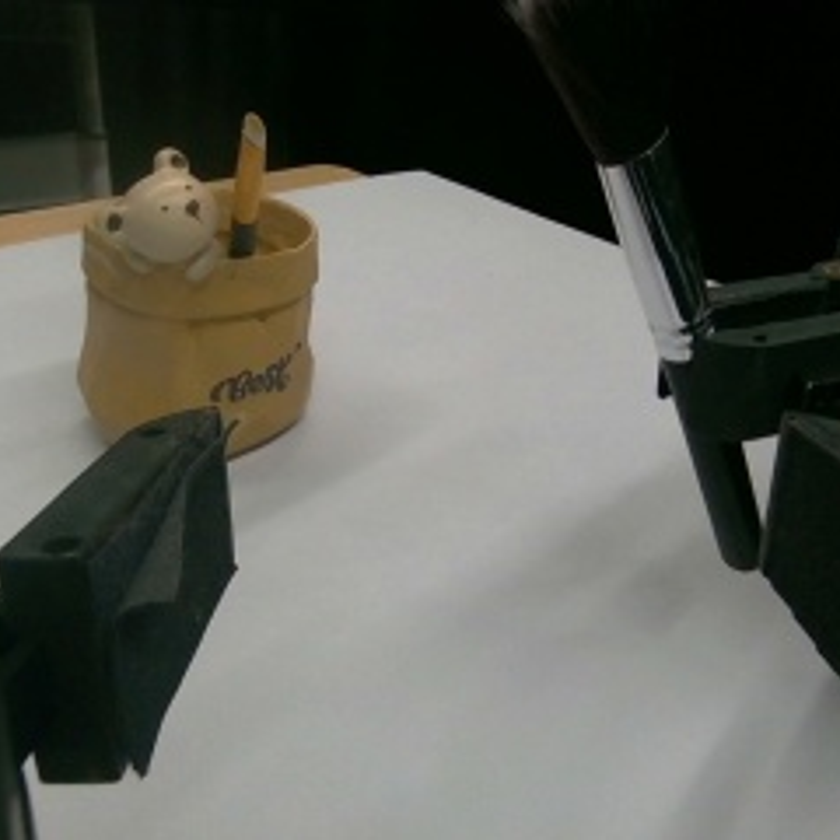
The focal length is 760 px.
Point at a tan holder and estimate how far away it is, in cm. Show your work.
Position in the image: (194, 341)
Edge pixels: (90, 321), (307, 328)
Apparent span = sqrt((307 - 90)**2 + (328 - 321)**2) = 217 px
True span ~ 7.1 cm
Depth = focal length * true span / apparent span = 760 * 7.1 / 217 = 24.9 cm
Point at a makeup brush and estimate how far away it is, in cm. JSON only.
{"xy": [586, 33], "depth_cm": 11.9}
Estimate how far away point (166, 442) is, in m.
0.088
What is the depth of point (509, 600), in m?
0.238
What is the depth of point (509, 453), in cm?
30.5
